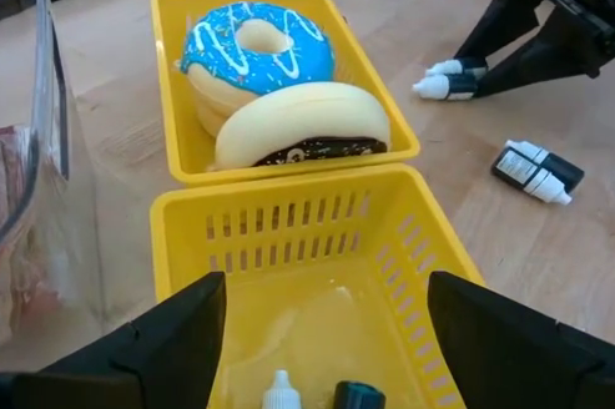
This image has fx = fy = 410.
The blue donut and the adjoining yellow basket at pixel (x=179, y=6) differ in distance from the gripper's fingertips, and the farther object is the adjoining yellow basket.
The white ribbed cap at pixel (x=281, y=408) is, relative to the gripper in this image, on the left.
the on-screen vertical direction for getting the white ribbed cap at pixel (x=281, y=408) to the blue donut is up
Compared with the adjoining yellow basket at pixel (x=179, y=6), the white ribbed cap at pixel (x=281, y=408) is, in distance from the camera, closer.
